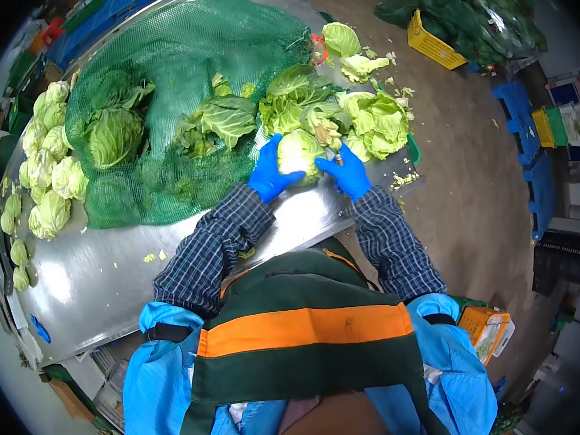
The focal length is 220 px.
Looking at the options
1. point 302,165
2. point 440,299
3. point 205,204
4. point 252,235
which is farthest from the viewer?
point 205,204

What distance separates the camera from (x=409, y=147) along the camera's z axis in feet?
3.602

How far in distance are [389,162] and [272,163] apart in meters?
0.354

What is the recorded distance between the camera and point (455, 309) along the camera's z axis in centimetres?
25.2

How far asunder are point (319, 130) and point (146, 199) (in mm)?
435

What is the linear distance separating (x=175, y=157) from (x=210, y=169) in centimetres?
9.0

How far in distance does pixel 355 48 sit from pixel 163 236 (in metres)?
0.779

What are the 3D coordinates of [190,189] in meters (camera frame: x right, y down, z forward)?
(-0.237, -0.068, 0.491)

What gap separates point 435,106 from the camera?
4.592 feet

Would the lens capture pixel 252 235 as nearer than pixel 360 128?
Yes

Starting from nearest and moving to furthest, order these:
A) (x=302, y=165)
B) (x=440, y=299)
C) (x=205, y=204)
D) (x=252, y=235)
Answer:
1. (x=440, y=299)
2. (x=252, y=235)
3. (x=302, y=165)
4. (x=205, y=204)

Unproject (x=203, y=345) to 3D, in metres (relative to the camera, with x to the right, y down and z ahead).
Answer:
(-0.095, 0.137, 0.199)

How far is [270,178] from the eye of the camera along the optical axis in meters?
0.409

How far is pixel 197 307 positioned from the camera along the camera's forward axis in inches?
11.28

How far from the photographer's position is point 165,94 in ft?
1.606

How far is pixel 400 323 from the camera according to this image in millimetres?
195

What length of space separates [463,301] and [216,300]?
5.968ft

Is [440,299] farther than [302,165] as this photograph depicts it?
No

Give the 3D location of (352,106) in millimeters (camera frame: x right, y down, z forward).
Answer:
(152, -279, 491)

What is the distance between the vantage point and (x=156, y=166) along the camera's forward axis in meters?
0.444

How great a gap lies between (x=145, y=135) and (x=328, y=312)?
64.6cm

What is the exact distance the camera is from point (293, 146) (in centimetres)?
43.6

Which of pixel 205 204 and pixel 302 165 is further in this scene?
pixel 205 204
